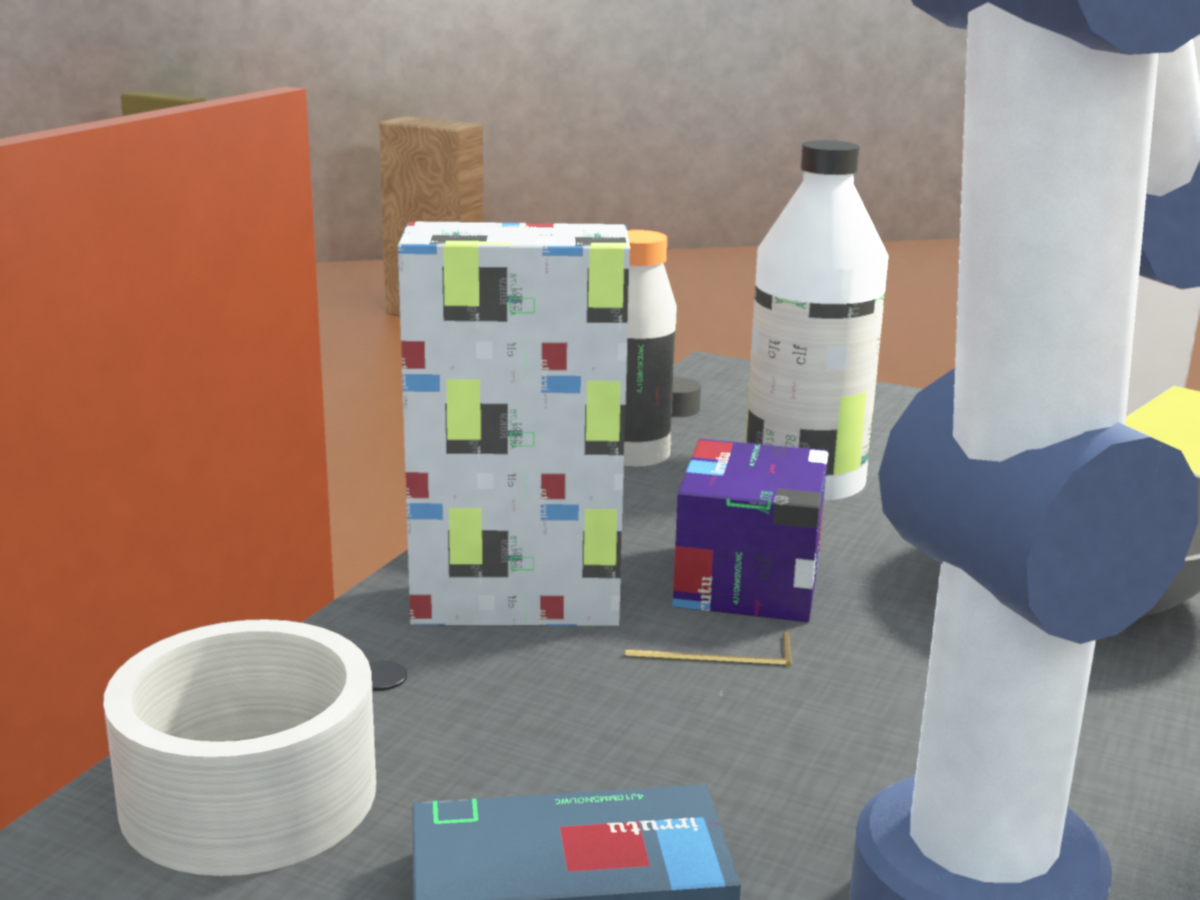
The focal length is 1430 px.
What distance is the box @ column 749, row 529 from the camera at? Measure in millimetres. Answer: 653
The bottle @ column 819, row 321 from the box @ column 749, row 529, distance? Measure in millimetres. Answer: 154
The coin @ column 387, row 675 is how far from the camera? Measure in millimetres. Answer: 610
